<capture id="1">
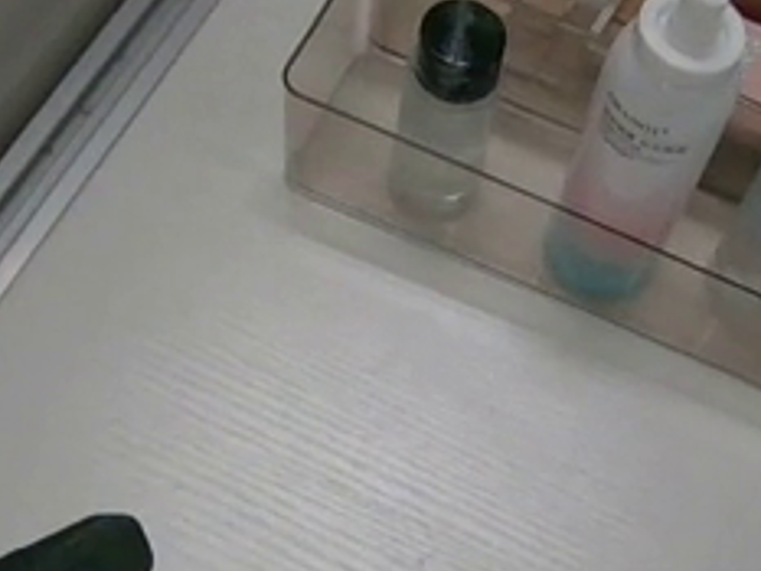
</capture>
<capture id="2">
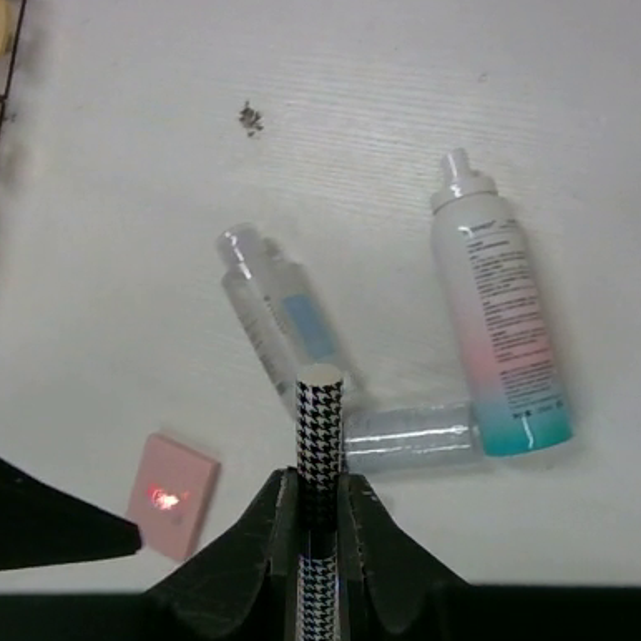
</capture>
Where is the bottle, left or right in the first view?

Right

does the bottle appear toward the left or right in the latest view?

Right

